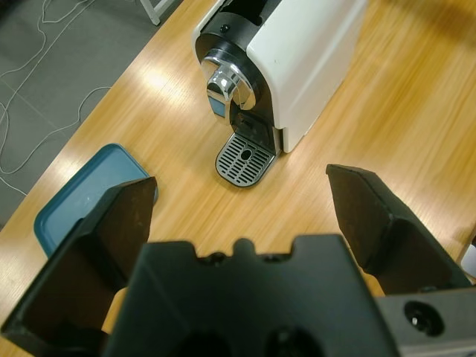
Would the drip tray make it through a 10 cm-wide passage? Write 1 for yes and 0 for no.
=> 1
